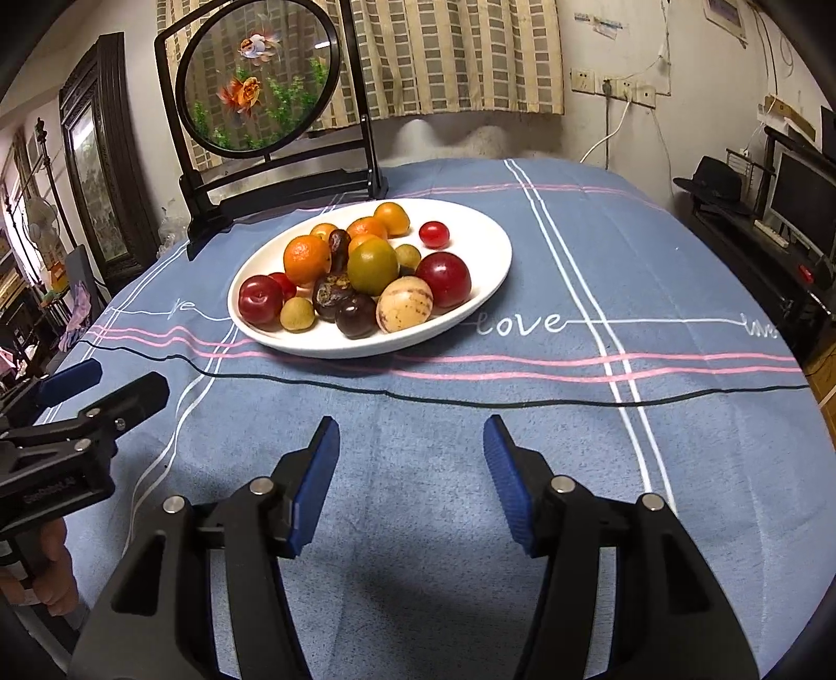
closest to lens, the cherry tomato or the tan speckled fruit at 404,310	the tan speckled fruit
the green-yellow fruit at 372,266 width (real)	3.7 cm
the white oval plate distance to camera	27.3 cm
